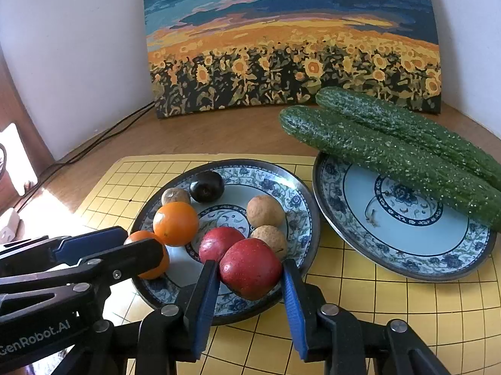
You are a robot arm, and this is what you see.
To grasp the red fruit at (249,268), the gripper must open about 2.8 centimetres.
